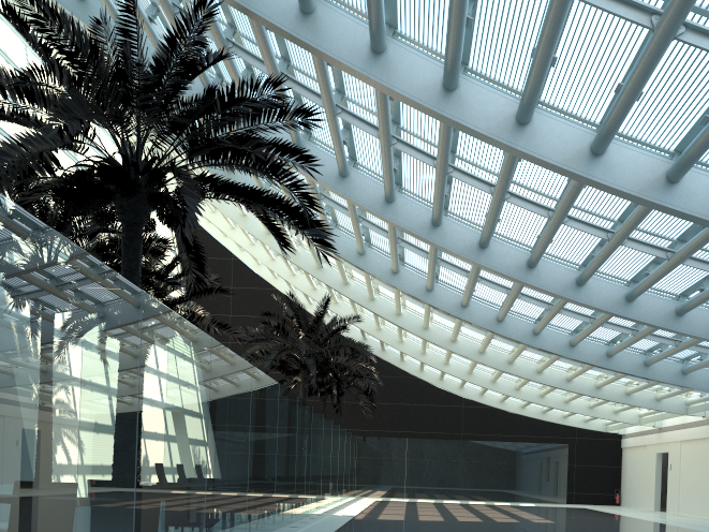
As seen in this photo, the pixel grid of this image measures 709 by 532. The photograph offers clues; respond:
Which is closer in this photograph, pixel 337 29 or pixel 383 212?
pixel 337 29

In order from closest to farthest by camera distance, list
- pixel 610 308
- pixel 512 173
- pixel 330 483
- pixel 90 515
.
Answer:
pixel 90 515 → pixel 512 173 → pixel 610 308 → pixel 330 483

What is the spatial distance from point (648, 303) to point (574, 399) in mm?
16643

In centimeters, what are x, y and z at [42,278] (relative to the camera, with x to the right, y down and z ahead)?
(-200, 10, 631)

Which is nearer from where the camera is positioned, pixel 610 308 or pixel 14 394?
pixel 14 394

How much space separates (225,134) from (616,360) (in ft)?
45.3

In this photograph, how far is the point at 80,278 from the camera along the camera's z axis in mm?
7012

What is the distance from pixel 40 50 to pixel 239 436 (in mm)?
5271

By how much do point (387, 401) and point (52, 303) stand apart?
3588 centimetres

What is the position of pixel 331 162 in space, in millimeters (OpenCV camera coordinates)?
(-392, -1827, 18045)

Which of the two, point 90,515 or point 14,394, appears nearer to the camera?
point 14,394

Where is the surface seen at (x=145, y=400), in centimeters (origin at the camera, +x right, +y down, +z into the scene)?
(-189, 121, 853)

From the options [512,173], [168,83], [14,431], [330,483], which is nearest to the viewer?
[14,431]

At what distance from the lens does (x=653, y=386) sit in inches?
1122

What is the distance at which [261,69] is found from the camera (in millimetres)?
15341

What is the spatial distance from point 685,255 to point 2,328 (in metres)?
10.6

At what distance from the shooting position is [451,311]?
23461 mm

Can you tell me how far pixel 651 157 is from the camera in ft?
37.5

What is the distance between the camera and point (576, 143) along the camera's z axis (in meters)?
11.5

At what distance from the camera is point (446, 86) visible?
38.3 ft

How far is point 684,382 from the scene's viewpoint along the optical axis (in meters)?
22.7

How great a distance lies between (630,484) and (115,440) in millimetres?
34791

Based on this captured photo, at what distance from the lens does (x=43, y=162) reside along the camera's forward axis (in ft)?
35.6
